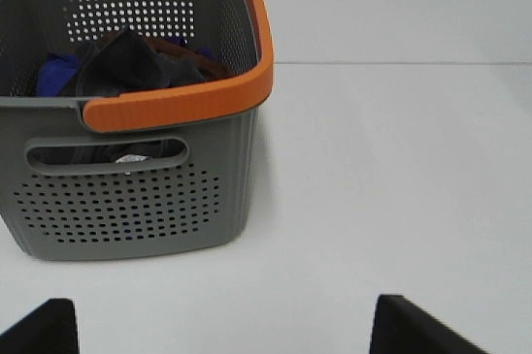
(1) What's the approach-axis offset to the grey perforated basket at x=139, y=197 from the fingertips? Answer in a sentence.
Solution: The approach-axis offset between the TCP and the grey perforated basket at x=139, y=197 is 0.279 m.
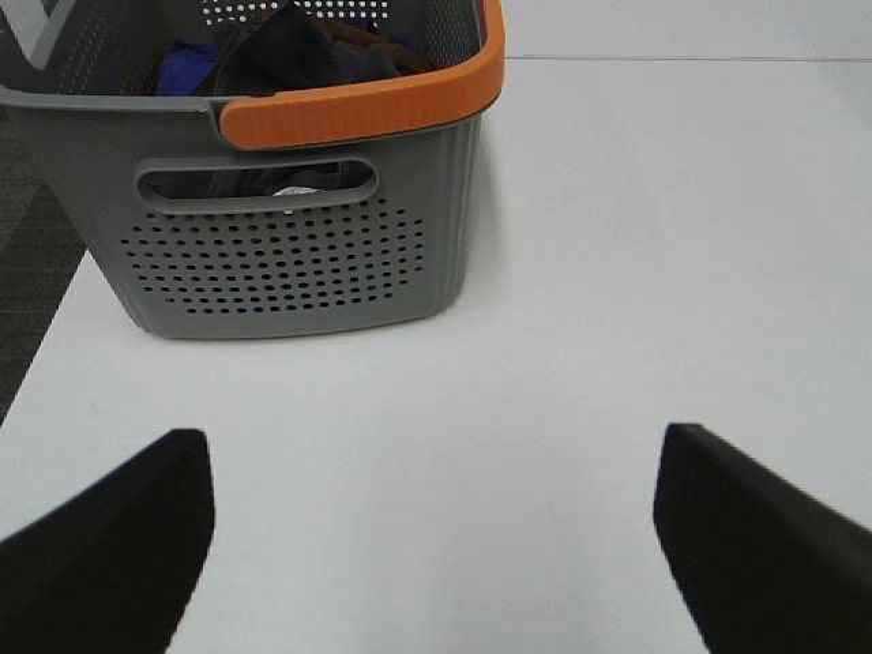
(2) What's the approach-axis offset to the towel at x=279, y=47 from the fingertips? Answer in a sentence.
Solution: The approach-axis offset between the TCP and the towel at x=279, y=47 is 0.432 m.
